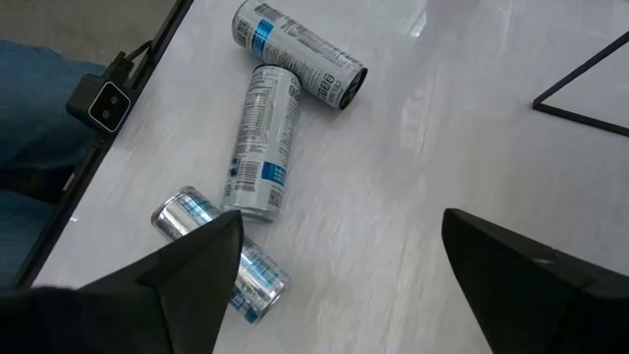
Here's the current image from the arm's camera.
the drink can seen at (258, 167) major axis length	6.3 in.
object width the drink can seen at (258, 167)	2.1 in.
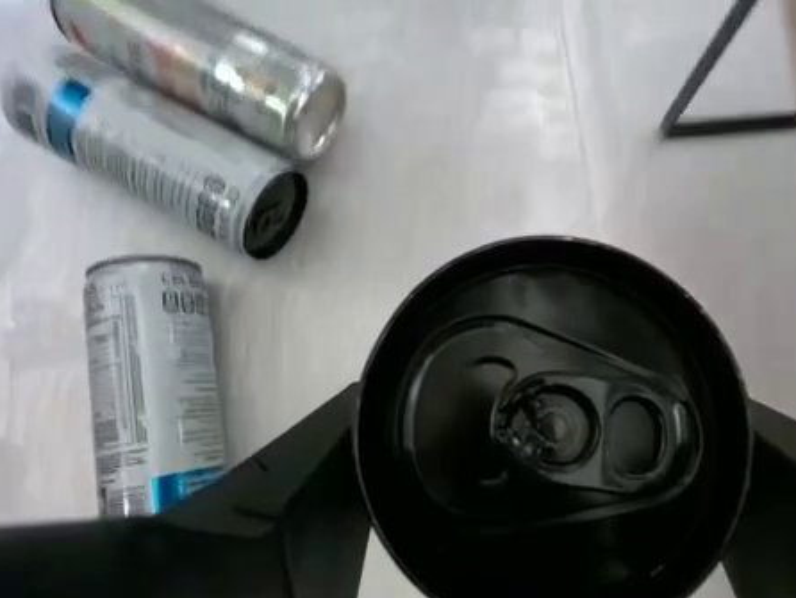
object width the soda can seen at (141, 141)	2.0 in.
